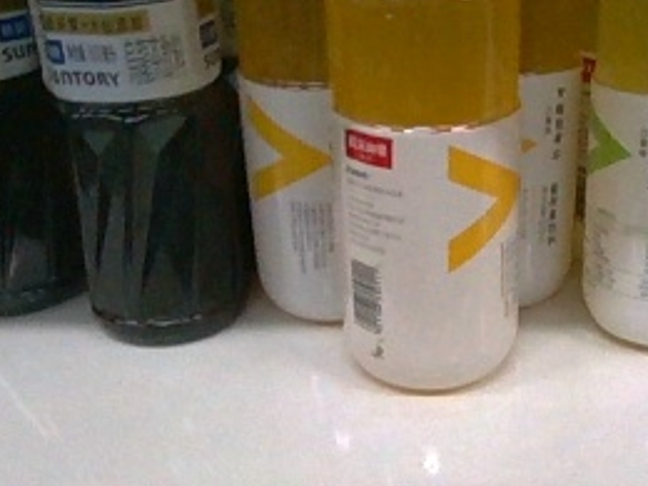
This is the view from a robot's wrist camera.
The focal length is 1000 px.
How far is pixel (138, 452) from where the picture was taken (m)? Number only.
Answer:
0.342
Depth difference? pixel (28, 213) vs. the white metal shelf at (487, 452). (in m) Number only.
Answer:
0.098
Next, the distance between the white metal shelf at (487, 452) and pixel (285, 118). (in m) Number only.
Answer:
0.140
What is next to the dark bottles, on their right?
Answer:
Bottles with white labels and a yellow drink are to the right of the dark bottles.
Please estimate how far pixel (28, 213) lies from pixel (464, 110). (in m) Number only.
Answer:
0.194
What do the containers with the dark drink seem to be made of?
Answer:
Clear plastic
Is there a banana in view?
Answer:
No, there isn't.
